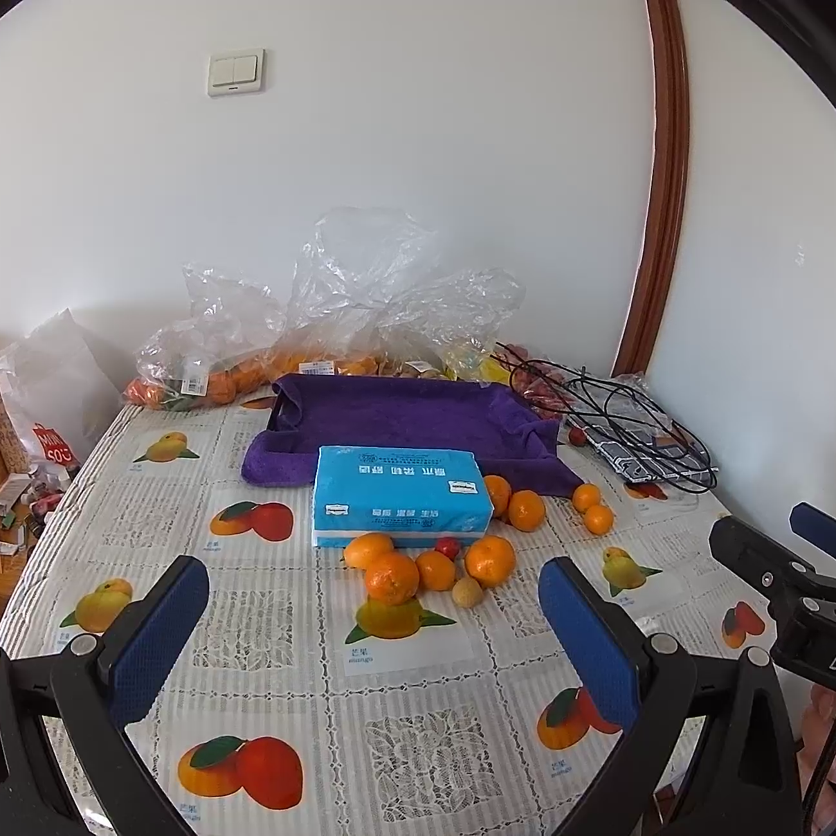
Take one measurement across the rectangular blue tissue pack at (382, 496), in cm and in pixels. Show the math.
True span ≈ 15.3 cm
Opposite edges: (313, 496), (489, 498)
Apparent span = √((489 − 313)² + (498 − 496)²) = 176 px
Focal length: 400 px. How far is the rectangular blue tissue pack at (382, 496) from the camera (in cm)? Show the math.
Distance from the camera = focal length × true span ÷ apparent span = 400 × 15.3 ÷ 176 = 34.8 cm
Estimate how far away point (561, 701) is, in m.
0.23
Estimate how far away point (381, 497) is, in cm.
32.7
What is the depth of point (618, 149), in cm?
48.1
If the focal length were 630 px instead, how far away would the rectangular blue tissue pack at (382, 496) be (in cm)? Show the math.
Distance from the camera = focal length × true span ÷ apparent span = 630 × 15.3 ÷ 176 = 54.8 cm
